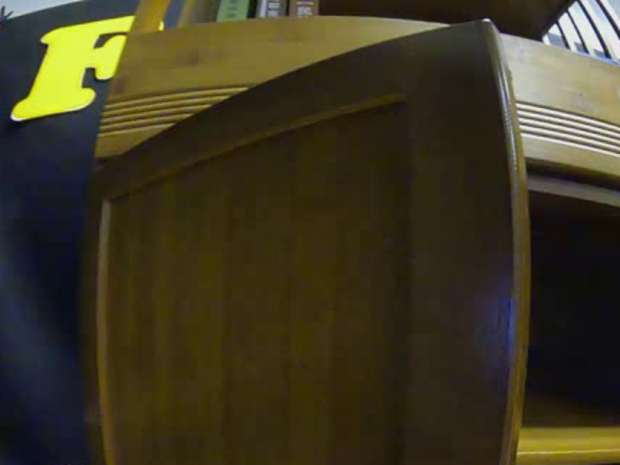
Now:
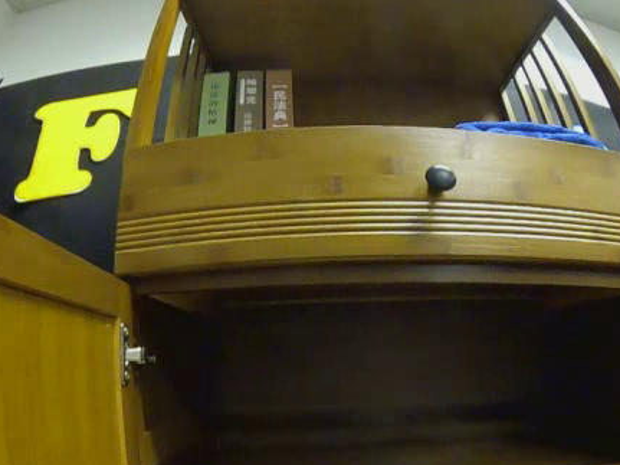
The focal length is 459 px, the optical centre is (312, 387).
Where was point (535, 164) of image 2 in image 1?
[595, 80]
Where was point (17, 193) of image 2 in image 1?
[15, 112]
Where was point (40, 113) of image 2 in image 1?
[47, 37]
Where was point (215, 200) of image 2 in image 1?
[221, 81]
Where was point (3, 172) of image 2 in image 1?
[2, 91]
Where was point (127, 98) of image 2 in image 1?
[140, 20]
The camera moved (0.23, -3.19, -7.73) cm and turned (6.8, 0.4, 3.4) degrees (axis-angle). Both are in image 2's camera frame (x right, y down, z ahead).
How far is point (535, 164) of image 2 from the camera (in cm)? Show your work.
Same point in image 1: (595, 80)
Lens distortion: too large to triangulate
Depth: about 35.5 cm
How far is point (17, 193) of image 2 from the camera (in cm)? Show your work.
Same point in image 1: (15, 112)
Lens distortion: too large to triangulate
Depth: about 75.7 cm
